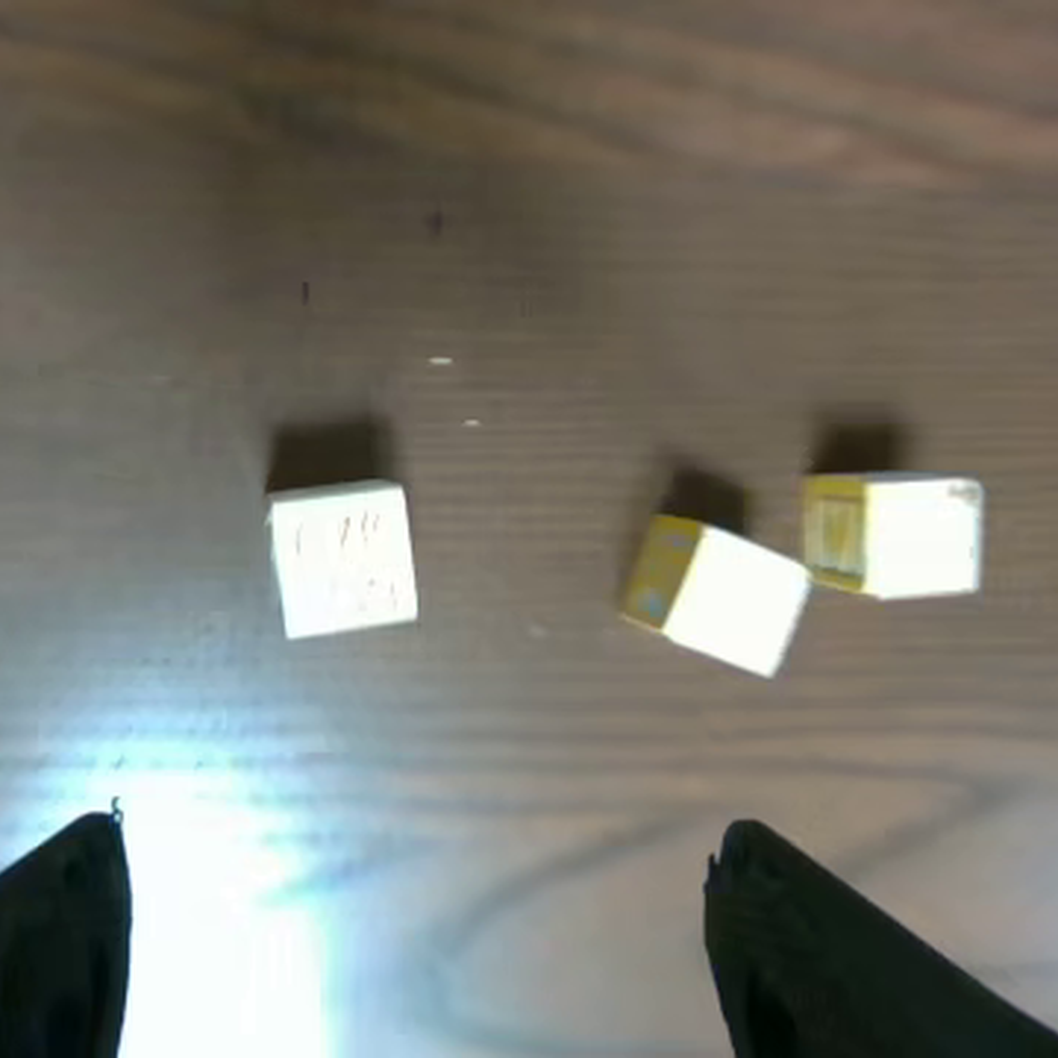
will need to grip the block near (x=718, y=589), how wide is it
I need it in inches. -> around 1.1 inches
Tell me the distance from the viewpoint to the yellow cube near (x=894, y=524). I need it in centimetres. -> around 24.3 centimetres
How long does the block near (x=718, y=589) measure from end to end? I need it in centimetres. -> around 4.1 centimetres
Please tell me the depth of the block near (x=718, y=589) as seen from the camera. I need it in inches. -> around 9.2 inches
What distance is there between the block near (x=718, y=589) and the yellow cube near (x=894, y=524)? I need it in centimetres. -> around 5.2 centimetres
